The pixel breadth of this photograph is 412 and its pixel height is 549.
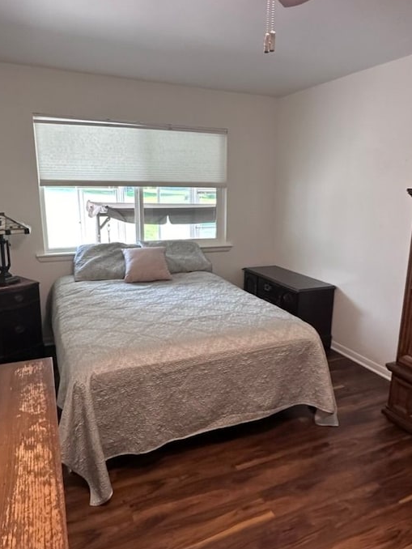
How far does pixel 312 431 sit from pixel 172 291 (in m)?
1.51

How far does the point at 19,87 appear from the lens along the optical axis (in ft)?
10.8

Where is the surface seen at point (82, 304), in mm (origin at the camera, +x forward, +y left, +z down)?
(2860, 879, 219)

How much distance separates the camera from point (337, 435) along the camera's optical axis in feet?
7.79

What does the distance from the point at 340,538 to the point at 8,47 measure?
353 cm

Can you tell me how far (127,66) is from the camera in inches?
126

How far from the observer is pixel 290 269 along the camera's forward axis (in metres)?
4.26

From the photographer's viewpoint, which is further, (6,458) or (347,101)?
(347,101)

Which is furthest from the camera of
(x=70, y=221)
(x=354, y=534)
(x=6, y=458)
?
(x=70, y=221)

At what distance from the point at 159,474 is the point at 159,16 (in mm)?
2463

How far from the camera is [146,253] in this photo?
11.9 feet

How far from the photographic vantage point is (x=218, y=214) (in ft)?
14.1

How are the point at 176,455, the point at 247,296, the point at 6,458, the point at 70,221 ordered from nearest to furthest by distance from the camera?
the point at 6,458, the point at 176,455, the point at 247,296, the point at 70,221

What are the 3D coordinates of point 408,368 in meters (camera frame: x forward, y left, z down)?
(2.39, -1.26, 0.59)

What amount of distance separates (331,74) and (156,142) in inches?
66.6

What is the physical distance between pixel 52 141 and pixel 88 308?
1.69m

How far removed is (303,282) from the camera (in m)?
3.73

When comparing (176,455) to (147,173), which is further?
(147,173)

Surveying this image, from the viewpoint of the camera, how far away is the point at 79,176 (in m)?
3.65

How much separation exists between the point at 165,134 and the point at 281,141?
126 cm

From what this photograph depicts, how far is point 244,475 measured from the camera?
2.05 metres

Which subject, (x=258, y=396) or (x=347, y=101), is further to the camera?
(x=347, y=101)

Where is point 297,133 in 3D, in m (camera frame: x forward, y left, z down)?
(3.96, -0.93, -1.43)
